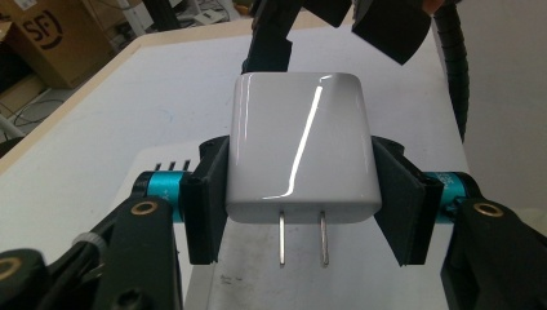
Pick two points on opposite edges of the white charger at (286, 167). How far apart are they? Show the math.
Physical span ~ 4.0 cm
Edges: (229, 166), (375, 170)
Span in the image = sqrt((375 - 229)**2 + (170 - 166)**2) = 146 px
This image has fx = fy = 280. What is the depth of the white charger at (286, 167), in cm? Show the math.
Distance from the camera = focal length * physical span / span in the image = 280 * 4.0 / 146 = 7.7 cm
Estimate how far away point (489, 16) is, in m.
1.515
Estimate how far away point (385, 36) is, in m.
0.090
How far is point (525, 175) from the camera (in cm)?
86.9
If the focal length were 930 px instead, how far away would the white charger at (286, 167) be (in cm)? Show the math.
Distance from the camera = focal length * physical span / span in the image = 930 * 4.0 / 146 = 25.5 cm
